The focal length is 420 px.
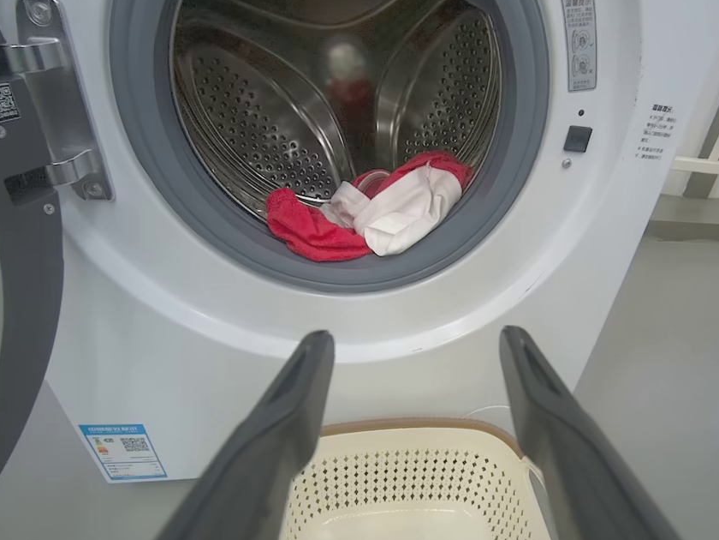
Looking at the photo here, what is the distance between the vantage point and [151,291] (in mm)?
433

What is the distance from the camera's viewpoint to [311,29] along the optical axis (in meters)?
0.666

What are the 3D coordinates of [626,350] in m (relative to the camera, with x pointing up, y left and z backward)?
(-0.181, -0.601, -0.848)

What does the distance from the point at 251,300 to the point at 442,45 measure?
19.52 inches

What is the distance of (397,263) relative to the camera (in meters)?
0.442

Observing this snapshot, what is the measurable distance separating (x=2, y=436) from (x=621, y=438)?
0.799 meters

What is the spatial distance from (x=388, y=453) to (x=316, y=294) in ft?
0.778

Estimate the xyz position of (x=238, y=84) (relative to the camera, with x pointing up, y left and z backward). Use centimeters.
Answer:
(29.2, 18.8, -71.5)

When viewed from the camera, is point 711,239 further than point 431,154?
Yes

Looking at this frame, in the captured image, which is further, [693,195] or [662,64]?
[693,195]

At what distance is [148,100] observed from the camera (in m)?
0.358

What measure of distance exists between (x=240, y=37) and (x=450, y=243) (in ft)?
1.593

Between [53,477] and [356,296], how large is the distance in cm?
51.7

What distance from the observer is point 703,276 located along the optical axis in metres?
1.135

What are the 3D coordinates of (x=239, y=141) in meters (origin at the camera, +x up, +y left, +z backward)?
(0.213, 0.198, -0.756)

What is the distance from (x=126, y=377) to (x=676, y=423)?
874 millimetres

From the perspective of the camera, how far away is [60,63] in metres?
0.336

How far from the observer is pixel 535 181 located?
0.393 metres

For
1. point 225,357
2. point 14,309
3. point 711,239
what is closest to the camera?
point 14,309

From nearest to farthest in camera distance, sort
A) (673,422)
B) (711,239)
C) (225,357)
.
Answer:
(225,357), (673,422), (711,239)

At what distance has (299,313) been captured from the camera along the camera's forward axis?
46.3 centimetres

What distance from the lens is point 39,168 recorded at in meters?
0.331
